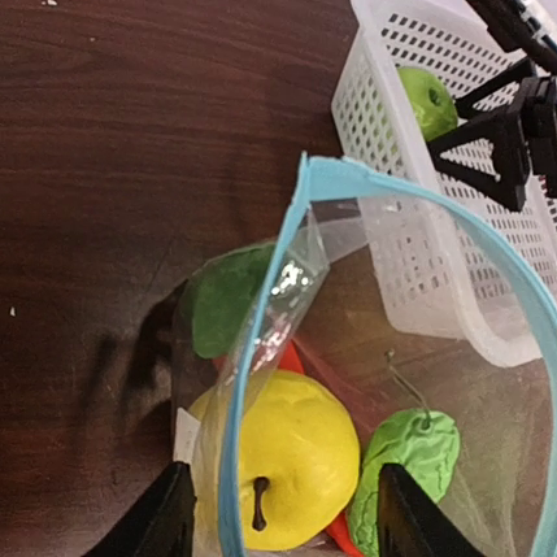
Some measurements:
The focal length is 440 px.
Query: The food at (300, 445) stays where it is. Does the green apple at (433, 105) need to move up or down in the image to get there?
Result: down
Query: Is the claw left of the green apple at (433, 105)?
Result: Yes
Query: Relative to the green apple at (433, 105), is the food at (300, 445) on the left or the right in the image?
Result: left
